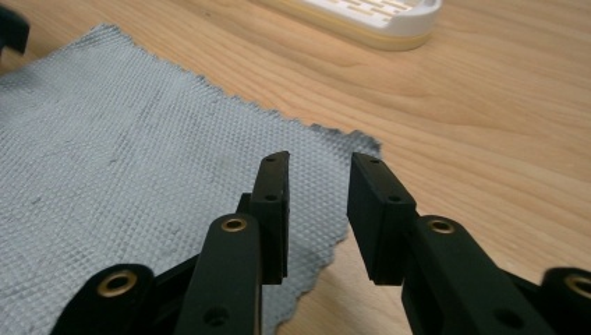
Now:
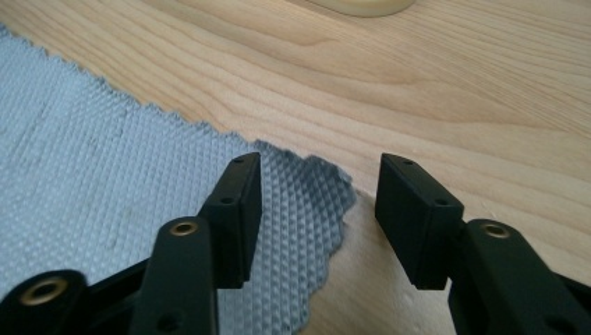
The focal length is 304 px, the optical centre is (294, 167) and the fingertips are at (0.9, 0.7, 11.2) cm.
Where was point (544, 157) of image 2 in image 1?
[514, 150]
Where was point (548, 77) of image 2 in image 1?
[522, 100]
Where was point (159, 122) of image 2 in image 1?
[241, 108]
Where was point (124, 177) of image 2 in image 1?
[217, 141]
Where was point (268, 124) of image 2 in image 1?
[317, 115]
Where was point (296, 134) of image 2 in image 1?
[337, 123]
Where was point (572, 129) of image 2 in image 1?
[536, 134]
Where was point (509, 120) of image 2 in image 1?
[490, 126]
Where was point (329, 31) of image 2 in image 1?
[361, 58]
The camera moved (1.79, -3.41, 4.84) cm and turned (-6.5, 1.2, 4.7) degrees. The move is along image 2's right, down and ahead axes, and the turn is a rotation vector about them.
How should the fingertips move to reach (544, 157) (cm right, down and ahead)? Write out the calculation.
Match in image 1: (514, 150)
Lens distortion: small
With the camera's turn undone = (514, 150) rotated by (6.5, -1.2, -4.7) degrees = (504, 98)
Parallax in y = 98 − 157 = -59 px
Pixels from centre = 98 − 167 = -69 px
Depth = (focal length × move down − pixels from centre × move ahead) ÷ parallax = (304 × (-3.41) − (-69) × 4.84) ÷ (-59) = (-1036.64 − (-333.96)) ÷ (-59) = -702.68 ÷ (-59) = 11.9 cm
Right of the camera = (x − centre x) × depth ÷ focal length = (544 − 294) × 11.9 ÷ 304 = 9.8 cm
Down from the camera = (y − centre y) × depth ÷ focal length = (157 − 167) × 11.9 ÷ 304 = -0.4 cm
From the fingertips = (right, down, depth) − fingertips = (9.8, -0.4, 11.9) − (0.9, 0.7, 11.2) = (8.9, -1.1, 0.7) cm
If I closed now, would that point be between the fingertips? no
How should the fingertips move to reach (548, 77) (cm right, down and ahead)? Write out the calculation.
Match in image 1: (522, 100)
Lens distortion: small
With the camera's turn undone = (522, 100) rotated by (6.5, -1.2, -4.7) degrees = (512, 45)
Parallax in x = 512 − 548 = -36 px
Pixels from centre = 512 − 294 = 218 px
Depth = (focal length × move right − pixels from centre × move ahead) ÷ parallax = (304 × 1.79 − 218 × 4.84) ÷ (-36) = (544.16 − 1055.12) ÷ (-36) = -510.96 ÷ (-36) = 14.2 cm
Right of the camera ≈ 12.0 cm
Down from the camera ≈ -4.3 cm
From the fingertips = (right, down, depth) − fingertips = (12.0, -4.3, 14.2) − (0.9, 0.7, 11.2) = (11.1, -5.0, 3.0) cm
If I closed now, would that point be between the fingertips? no
